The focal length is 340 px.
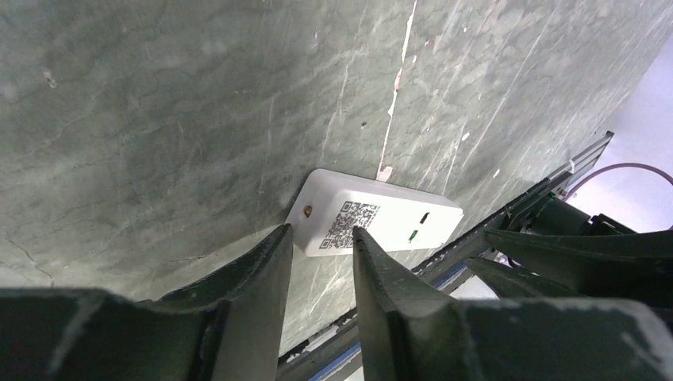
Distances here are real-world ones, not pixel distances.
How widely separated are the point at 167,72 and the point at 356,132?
0.282 ft

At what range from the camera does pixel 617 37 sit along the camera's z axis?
33.3cm

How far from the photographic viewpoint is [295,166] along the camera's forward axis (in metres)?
0.14

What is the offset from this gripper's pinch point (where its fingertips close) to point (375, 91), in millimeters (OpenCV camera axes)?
(24, -62, 3)

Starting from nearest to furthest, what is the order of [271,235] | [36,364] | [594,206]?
[36,364]
[271,235]
[594,206]

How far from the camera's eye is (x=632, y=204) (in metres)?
0.64

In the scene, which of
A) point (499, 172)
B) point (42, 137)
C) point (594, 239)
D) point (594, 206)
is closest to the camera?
point (42, 137)

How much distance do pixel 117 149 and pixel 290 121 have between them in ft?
0.19

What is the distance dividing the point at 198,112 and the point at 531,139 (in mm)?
324

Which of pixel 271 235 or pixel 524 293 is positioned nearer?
pixel 271 235

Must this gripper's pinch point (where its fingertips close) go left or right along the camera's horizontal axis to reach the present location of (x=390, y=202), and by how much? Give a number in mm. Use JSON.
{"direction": "right", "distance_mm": 33}

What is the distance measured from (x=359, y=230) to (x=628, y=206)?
2.490ft

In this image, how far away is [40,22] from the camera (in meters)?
0.07

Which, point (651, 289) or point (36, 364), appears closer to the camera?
point (36, 364)

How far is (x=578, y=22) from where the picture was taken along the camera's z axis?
0.25 metres

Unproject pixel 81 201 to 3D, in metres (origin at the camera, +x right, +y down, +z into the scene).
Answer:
(-0.073, 0.002, 0.097)

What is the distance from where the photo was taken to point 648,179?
0.61 m

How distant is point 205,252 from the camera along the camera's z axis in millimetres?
138

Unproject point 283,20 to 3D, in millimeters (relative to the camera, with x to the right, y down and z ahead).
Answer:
(-16, -54, 107)

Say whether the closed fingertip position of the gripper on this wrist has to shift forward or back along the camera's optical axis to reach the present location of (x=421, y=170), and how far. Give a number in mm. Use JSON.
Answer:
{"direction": "forward", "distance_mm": 70}

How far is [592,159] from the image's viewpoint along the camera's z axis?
640mm

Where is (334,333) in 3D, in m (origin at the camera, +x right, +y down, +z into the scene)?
(-0.001, 0.114, 0.275)

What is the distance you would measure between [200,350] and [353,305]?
0.23 metres

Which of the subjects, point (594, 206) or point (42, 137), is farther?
point (594, 206)

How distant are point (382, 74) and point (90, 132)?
0.358 feet

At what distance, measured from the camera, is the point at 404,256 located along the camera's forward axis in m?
0.28

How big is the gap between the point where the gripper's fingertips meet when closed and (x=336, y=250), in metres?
0.02
